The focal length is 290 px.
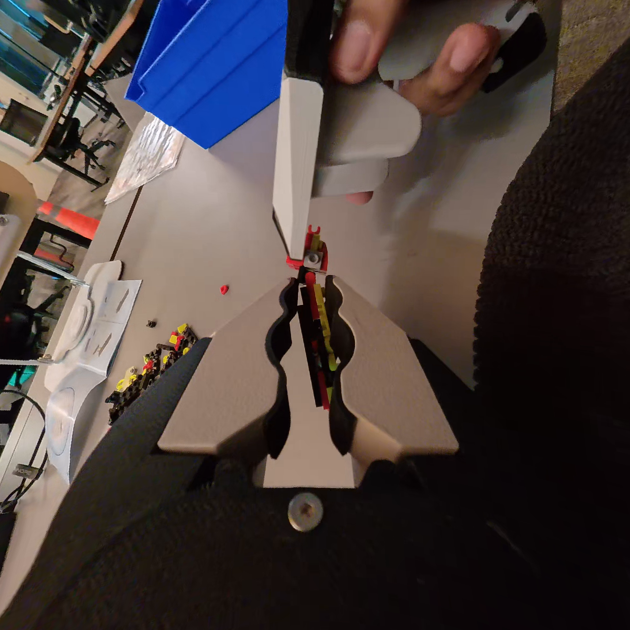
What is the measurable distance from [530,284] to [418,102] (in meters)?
0.104

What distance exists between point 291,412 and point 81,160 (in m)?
6.335

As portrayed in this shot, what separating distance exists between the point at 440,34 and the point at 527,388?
15.4 centimetres

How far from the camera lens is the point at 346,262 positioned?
21.0cm

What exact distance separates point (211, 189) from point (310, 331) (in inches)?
12.32

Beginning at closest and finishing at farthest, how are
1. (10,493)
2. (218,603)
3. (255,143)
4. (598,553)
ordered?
(218,603), (598,553), (255,143), (10,493)

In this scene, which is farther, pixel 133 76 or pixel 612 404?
pixel 133 76

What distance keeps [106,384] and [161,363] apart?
0.124m

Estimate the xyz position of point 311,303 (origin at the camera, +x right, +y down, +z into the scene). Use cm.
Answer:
(-0.2, -0.6, 13.6)

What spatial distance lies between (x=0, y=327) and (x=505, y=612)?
239.3 cm

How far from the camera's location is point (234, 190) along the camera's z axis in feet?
1.092

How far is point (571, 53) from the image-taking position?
0.546 ft

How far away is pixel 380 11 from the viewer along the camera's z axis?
4.00 inches

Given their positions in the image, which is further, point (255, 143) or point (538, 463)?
point (255, 143)

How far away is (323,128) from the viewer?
0.390 feet

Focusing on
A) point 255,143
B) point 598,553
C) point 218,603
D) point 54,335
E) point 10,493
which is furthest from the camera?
point 54,335

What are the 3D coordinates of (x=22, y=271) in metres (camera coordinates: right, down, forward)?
(-1.742, -0.263, 1.724)

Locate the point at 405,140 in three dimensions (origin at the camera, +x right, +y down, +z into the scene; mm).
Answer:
(38, -73, 122)

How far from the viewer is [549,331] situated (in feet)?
0.359

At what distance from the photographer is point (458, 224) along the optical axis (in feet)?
0.561

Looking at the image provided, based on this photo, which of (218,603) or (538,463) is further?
(538,463)

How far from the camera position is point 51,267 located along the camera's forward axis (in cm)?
43.4

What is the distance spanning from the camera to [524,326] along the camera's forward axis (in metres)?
0.117
